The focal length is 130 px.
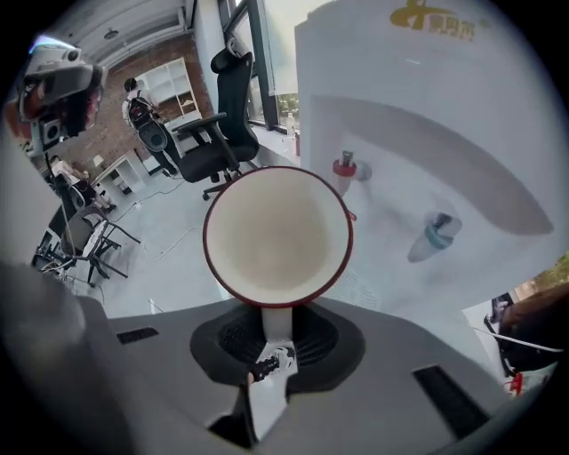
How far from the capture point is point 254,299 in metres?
0.068

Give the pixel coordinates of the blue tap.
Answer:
(438, 230)

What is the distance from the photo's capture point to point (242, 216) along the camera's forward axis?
0.293 ft

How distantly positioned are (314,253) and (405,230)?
0.427ft

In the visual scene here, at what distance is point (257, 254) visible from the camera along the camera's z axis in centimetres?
8.9

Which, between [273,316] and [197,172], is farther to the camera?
[197,172]

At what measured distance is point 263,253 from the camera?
90 millimetres

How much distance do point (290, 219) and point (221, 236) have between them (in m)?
0.047

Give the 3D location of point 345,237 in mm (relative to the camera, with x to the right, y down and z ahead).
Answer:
(37, 7, 77)

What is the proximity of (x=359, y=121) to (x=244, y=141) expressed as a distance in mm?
896

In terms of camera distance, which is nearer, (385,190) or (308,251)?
(308,251)

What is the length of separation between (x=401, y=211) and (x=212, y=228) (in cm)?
18.6

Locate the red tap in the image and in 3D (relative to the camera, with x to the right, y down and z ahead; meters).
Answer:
[346,167], at (0.062, -0.058, 0.121)

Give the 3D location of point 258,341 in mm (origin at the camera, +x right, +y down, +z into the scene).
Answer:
(-20, 89, 83)

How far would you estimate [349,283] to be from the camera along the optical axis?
0.900 feet

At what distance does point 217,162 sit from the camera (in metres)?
0.719

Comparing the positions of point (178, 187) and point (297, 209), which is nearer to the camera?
point (297, 209)

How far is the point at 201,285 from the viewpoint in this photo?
752mm

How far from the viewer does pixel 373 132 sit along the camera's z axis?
0.106 meters

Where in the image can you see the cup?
(277, 234)
